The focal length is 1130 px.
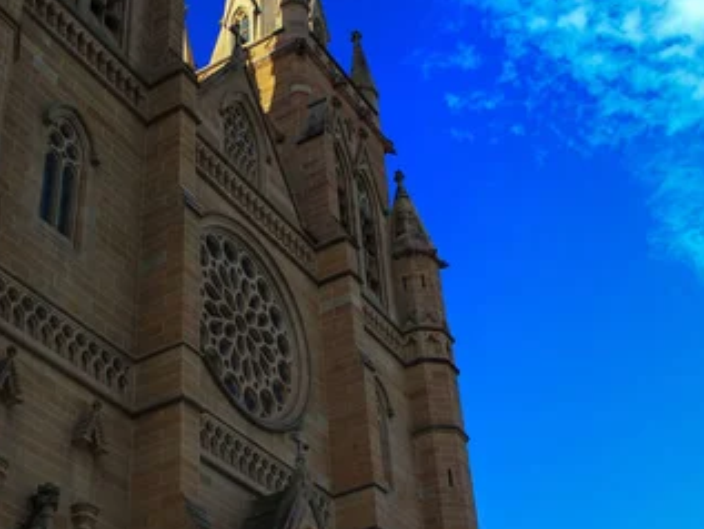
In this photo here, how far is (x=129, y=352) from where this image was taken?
18.3 meters

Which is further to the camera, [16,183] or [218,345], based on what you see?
[218,345]

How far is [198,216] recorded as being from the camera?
66.3ft

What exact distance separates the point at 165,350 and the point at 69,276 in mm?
1910

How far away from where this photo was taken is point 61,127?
746 inches

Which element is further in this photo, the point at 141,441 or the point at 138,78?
the point at 138,78

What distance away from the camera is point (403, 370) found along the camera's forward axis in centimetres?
2910

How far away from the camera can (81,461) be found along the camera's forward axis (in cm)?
1620

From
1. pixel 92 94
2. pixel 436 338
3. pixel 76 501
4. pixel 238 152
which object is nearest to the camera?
pixel 76 501

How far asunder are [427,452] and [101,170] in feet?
39.4

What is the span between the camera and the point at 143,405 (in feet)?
58.0

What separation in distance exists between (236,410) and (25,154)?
233 inches

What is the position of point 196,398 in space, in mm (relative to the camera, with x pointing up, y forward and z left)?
(-2124, 17768, 2458)

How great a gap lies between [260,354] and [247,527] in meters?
4.56

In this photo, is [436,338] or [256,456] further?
[436,338]

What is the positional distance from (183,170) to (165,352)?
3.89 metres

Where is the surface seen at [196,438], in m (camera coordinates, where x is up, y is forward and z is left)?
(-2.72, 17.49, 2.42)

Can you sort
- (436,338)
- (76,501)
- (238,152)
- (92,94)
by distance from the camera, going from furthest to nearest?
(436,338)
(238,152)
(92,94)
(76,501)

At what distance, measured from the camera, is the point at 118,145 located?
20268 mm

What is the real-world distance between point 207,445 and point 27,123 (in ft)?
19.8

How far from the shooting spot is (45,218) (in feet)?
58.2

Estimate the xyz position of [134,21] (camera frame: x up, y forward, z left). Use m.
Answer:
(4.81, 22.52, 4.32)

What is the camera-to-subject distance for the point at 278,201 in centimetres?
2576
